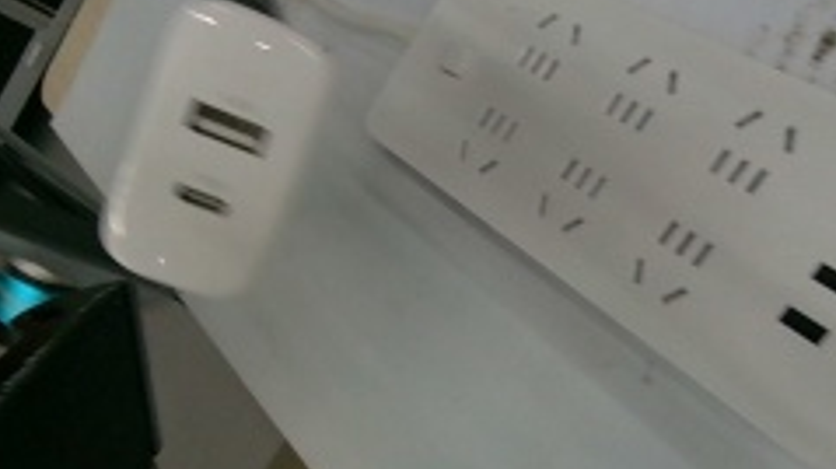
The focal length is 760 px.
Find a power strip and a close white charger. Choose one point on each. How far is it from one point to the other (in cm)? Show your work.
Power strip: pixel (715, 194), depth ≈ 22.0 cm
Close white charger: pixel (232, 103), depth ≈ 12.2 cm
Gap in the image plane ≈ 11.5 cm
Depth gap = 22.0 − 12.2 = 9.8 cm
Straight-line distance = √(gap in the image plane² + depth gap²) = √(11.5² + 9.8²) = 15.1 cm
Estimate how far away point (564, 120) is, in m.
0.25
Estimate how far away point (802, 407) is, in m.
0.20
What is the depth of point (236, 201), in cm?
12.7
